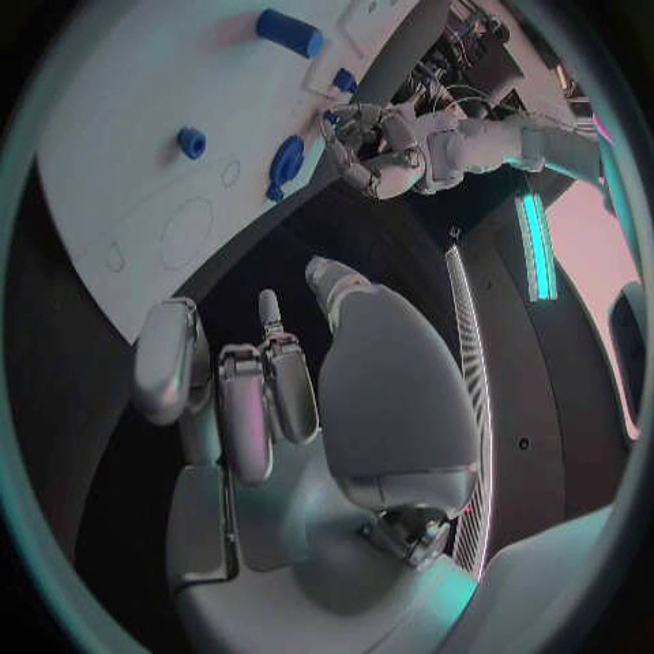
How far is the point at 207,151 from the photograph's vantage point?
98 mm

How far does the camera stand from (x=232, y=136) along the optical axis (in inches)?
4.25

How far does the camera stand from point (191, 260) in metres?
0.164

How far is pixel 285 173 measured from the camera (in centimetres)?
20.9

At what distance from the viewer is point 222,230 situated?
0.190m

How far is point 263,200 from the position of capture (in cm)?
23.8

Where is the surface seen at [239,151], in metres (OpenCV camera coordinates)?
(-0.077, -0.128, 0.128)

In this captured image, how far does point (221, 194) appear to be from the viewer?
147mm

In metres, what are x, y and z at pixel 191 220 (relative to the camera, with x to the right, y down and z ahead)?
(-0.119, -0.077, 0.129)

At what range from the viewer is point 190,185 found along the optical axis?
104mm

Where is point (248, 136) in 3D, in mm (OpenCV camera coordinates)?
(-68, -139, 124)

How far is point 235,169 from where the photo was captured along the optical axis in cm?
14.0
